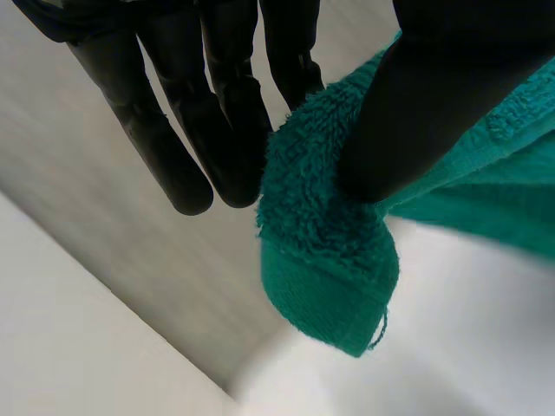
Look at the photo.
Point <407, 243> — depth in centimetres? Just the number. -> 49.6
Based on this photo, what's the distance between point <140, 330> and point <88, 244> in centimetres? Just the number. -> 15.2
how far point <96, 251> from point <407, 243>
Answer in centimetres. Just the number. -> 45.8
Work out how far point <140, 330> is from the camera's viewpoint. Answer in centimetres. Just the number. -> 51.6
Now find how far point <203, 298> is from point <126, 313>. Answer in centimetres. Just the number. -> 11.6
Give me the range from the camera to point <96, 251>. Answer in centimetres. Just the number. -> 50.2
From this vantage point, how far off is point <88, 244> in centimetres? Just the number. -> 49.8
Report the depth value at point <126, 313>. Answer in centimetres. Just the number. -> 51.4
